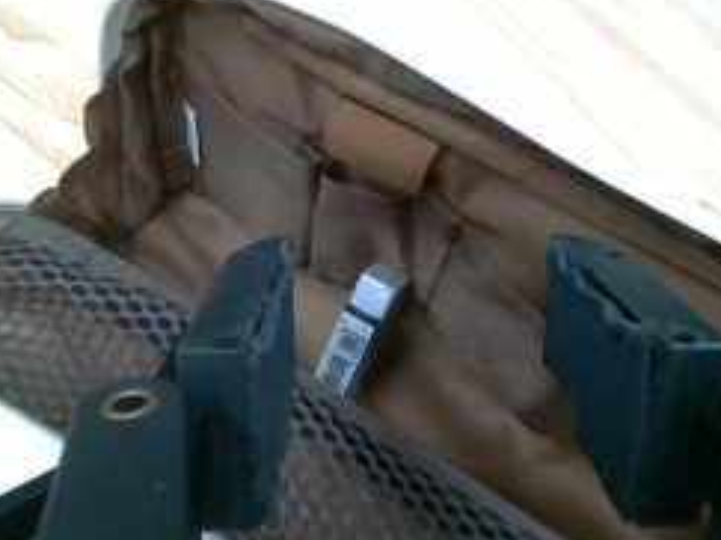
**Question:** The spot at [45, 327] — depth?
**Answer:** 141 mm

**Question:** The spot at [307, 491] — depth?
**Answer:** 128 mm

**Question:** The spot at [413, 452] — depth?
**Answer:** 135 mm

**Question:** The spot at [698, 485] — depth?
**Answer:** 77 mm

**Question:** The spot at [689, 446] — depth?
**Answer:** 76 mm

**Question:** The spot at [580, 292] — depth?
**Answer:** 88 mm

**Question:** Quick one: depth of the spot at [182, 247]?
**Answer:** 209 mm

